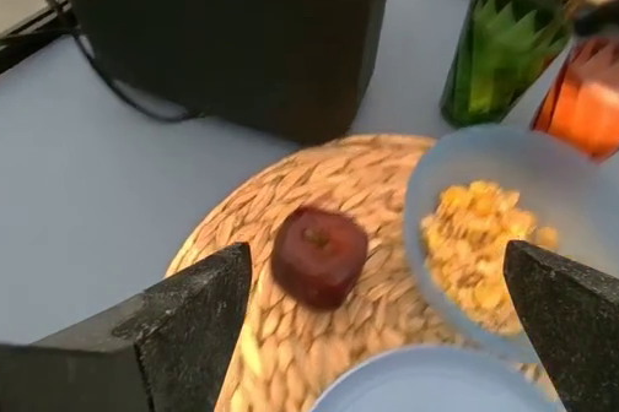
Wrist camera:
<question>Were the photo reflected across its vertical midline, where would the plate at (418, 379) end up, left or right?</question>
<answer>left</answer>
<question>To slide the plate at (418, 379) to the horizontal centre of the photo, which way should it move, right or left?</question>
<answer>left</answer>
